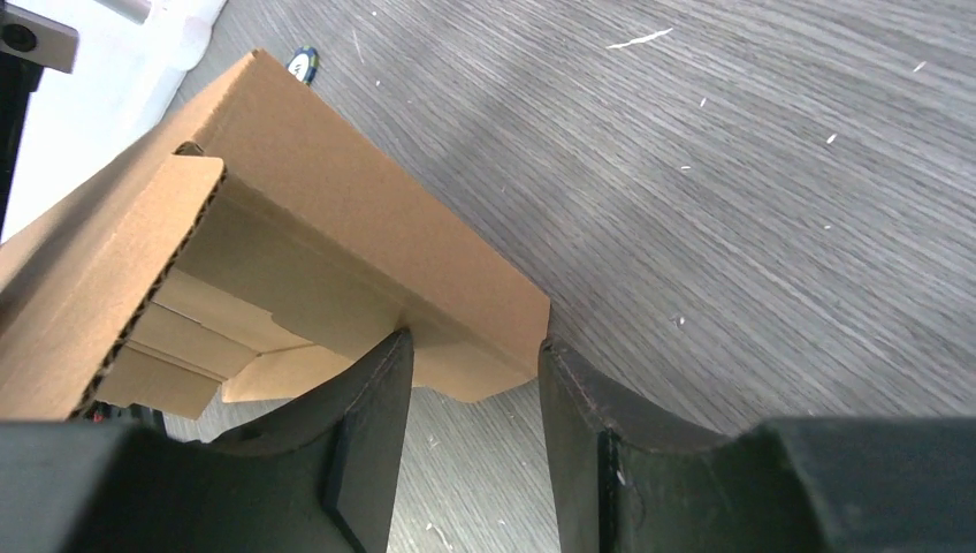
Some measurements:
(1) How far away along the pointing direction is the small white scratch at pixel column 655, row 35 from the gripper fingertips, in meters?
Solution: The small white scratch at pixel column 655, row 35 is 0.115 m ahead.
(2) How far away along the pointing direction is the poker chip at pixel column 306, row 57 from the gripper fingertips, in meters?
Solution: The poker chip at pixel column 306, row 57 is 0.266 m ahead.
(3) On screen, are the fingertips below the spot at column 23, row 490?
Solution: No.
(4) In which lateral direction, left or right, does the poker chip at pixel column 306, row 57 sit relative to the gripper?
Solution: Left for the poker chip at pixel column 306, row 57.
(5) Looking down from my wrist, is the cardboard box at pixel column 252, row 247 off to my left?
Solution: yes
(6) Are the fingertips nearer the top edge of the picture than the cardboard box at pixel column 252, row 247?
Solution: No.
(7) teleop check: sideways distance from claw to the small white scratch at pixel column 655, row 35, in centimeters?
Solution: For the small white scratch at pixel column 655, row 35: 7.1 cm to the right.
